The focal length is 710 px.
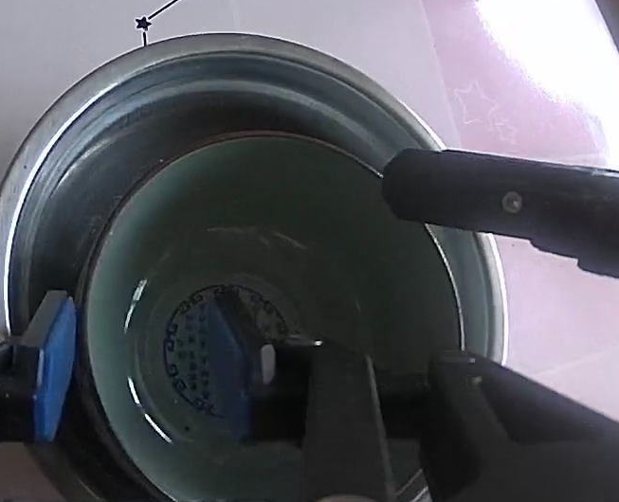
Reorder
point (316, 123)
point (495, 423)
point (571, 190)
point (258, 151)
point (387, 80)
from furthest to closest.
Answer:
point (387, 80), point (316, 123), point (258, 151), point (571, 190), point (495, 423)

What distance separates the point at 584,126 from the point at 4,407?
34.3 centimetres

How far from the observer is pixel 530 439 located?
0.08m

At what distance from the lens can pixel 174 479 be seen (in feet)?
0.52

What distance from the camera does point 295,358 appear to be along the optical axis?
4.12 inches

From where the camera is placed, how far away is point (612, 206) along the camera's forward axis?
130 mm

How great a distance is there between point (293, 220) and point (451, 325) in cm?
5.5

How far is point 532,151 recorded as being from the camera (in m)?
0.34

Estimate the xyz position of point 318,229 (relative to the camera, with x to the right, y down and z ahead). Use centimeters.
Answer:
(0.2, -0.6, 19.8)

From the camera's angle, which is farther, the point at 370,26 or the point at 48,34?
the point at 370,26

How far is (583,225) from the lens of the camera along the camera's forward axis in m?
0.14

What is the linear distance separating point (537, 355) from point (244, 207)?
17.3cm

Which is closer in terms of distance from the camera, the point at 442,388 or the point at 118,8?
the point at 442,388

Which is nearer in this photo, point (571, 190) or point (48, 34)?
point (571, 190)

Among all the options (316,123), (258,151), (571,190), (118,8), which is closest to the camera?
(571,190)

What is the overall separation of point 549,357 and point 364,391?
23.7 centimetres

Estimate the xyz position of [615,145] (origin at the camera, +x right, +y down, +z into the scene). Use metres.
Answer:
(0.175, -0.052, 0.370)

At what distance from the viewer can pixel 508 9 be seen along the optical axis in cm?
36.2

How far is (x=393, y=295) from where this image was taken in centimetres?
20.1

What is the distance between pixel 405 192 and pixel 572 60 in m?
0.26

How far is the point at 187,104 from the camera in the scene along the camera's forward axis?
202mm

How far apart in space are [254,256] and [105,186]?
0.05 metres

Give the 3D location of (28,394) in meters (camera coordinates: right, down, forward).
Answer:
(-0.039, 0.022, 0.095)
